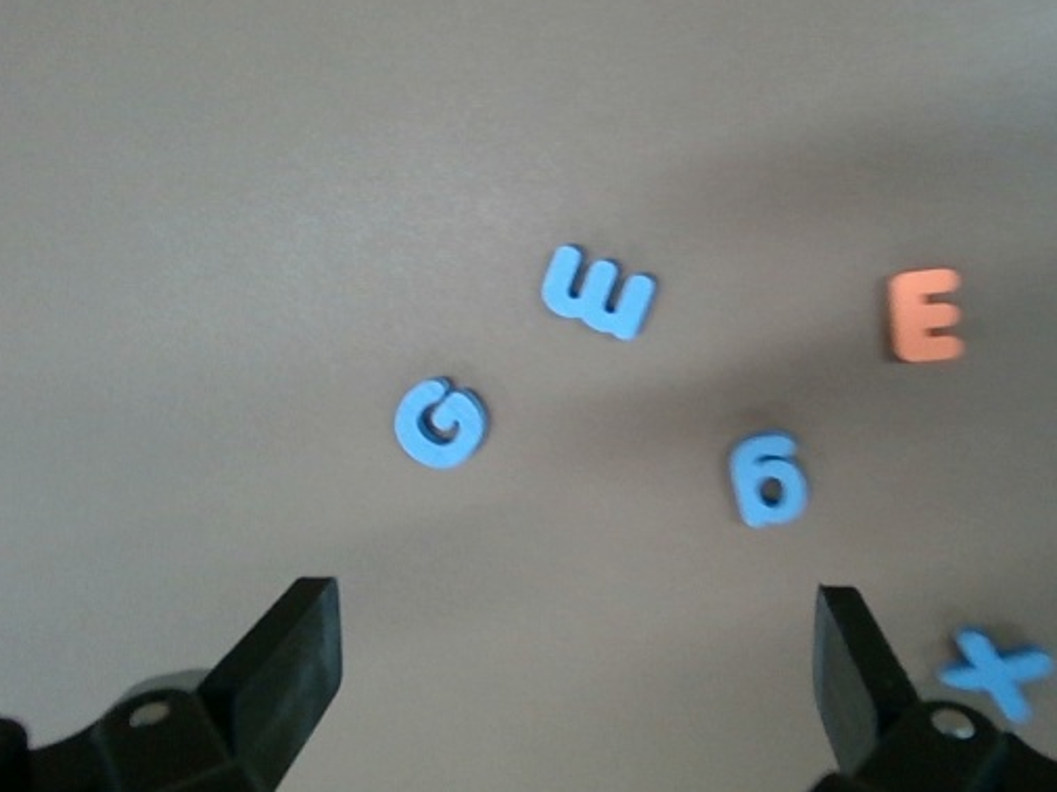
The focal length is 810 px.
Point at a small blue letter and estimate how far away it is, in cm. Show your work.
Pixel: (439, 423)
Opposite edges: (409, 453), (471, 391)
Span in the image = √((471 − 409)² + (453 − 391)²) = 88 px
True span ≈ 3.3 cm
Depth = focal length × true span / span in the image = 810 × 3.3 / 88 = 30.4 cm
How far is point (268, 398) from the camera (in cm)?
30.8
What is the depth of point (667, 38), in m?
0.280
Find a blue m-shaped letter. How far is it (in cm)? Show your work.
Pixel: (588, 299)
Opposite edges: (548, 273), (647, 313)
Span in the image = √((647 − 548)² + (313 − 273)²) = 107 px
True span ≈ 3.8 cm
Depth = focal length × true span / span in the image = 810 × 3.8 / 107 = 28.8 cm
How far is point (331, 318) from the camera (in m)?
0.302
